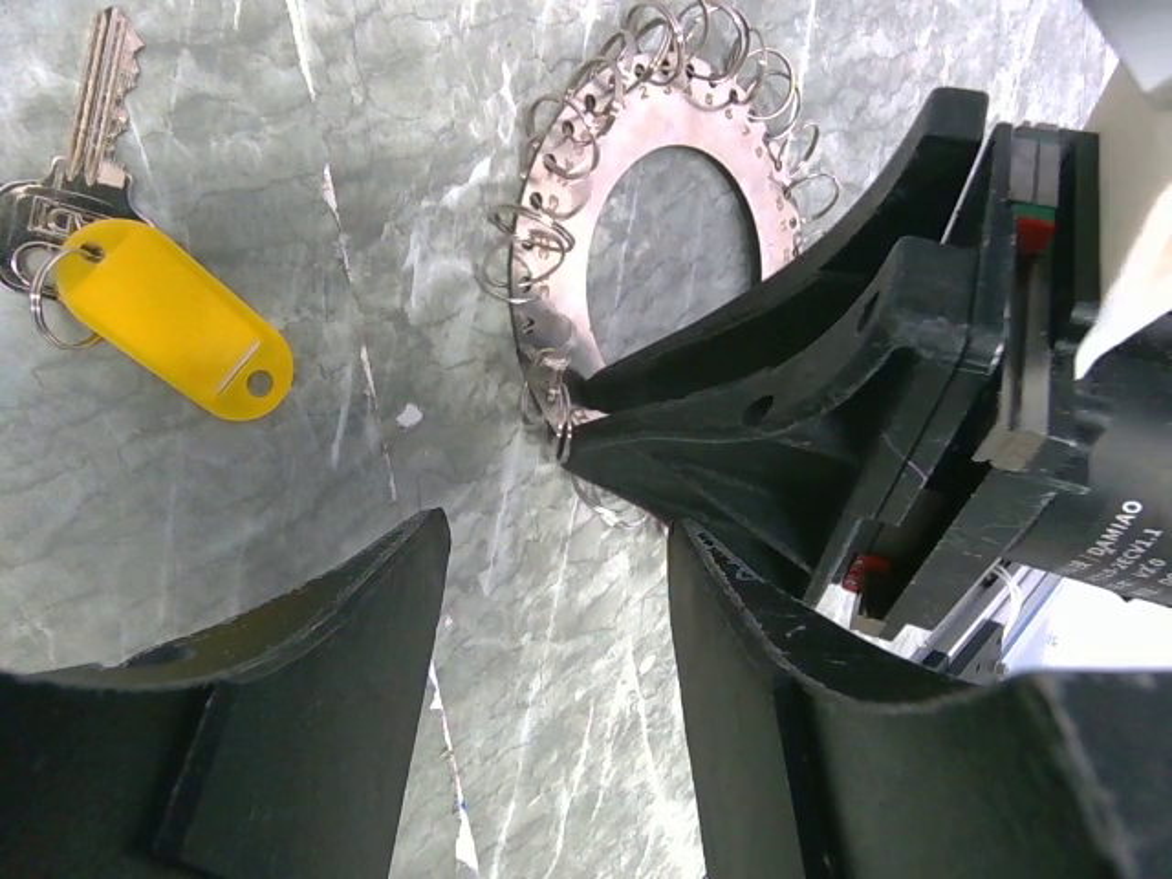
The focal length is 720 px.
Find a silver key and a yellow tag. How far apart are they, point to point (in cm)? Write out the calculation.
Silver key: pixel (83, 191), depth ≈ 12.9 cm
Yellow tag: pixel (143, 297), depth ≈ 13.4 cm
Gap in the image plane ≈ 2.0 cm
Depth gap = 13.4 - 12.9 = 0.5 cm
Distance = √(gap in the image plane² + depth gap²) = √(2.0² + 0.5²) = 2.1 cm
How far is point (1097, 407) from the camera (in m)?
0.105
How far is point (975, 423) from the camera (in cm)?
11.5
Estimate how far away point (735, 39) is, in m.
0.241
